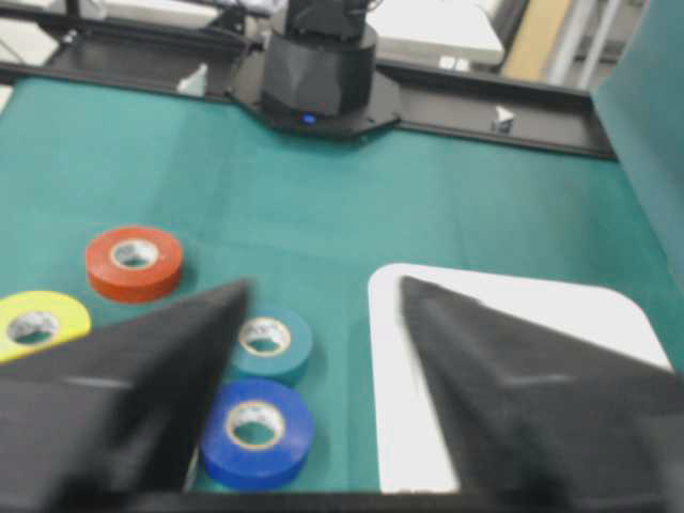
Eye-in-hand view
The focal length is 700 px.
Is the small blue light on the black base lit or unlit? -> Lit
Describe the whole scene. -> Several rolls of coloured tape lie on the left of a green work surface, and a flat white object with rounded corners is on the right. A black base stands at the back, and the blurry dark fingers of a gripper reach in from the bottom of the view.
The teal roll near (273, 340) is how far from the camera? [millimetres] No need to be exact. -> It's about 105mm away.
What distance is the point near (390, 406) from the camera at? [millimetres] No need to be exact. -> Its depth is about 81mm.
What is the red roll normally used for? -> Wrapping or insulating wires
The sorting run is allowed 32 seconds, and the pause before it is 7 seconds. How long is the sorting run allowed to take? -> The sorting run is allowed 32 seconds.
